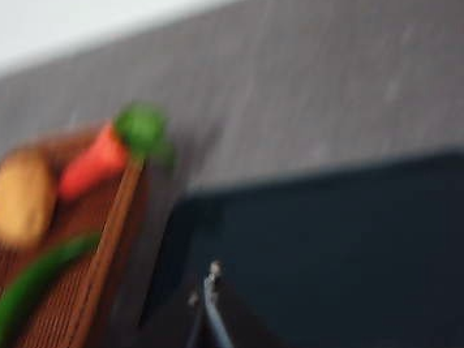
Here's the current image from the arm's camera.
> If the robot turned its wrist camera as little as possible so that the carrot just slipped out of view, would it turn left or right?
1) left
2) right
2)
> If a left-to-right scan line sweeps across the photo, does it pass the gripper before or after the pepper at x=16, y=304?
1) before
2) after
2)
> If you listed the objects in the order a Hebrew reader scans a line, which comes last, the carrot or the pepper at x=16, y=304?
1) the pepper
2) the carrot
1)
